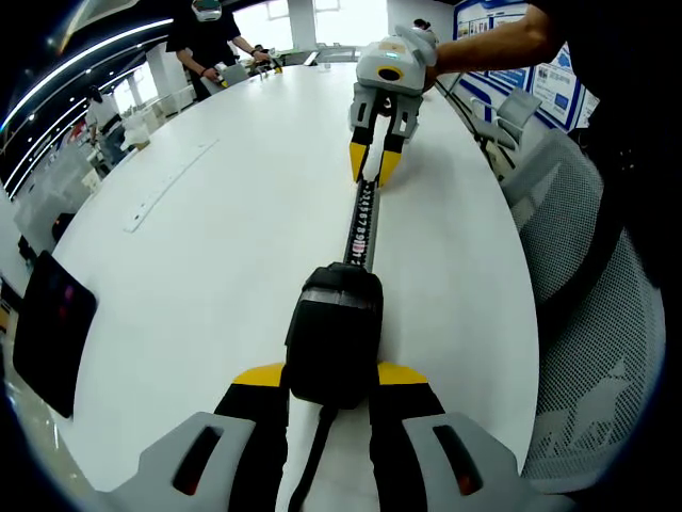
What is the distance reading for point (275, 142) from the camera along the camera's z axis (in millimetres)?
390

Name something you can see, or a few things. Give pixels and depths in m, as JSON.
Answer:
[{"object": "blade", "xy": [364, 219], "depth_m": 0.246}, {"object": "case", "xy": [336, 334], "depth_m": 0.093}]

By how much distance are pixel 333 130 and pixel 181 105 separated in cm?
535.5

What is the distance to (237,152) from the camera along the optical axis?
0.38 metres

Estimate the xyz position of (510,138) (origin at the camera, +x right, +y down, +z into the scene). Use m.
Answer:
(1.479, -1.024, 1.247)

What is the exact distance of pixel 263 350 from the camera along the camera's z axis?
0.18 meters

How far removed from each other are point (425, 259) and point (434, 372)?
11.5 centimetres

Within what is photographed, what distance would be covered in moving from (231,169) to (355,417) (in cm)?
39.6

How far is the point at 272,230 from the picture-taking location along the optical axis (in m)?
0.25

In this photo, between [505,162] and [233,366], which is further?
[505,162]

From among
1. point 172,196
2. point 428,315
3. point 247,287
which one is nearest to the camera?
point 428,315

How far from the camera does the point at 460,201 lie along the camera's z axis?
0.894ft

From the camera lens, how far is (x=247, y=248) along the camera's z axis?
24.1 cm

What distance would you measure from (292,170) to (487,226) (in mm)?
293

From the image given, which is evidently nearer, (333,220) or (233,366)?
(233,366)

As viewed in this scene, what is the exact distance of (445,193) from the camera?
282 mm

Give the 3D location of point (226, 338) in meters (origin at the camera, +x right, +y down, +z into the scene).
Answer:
(-0.101, 0.073, 0.183)

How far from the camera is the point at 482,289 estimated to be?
7.90 inches
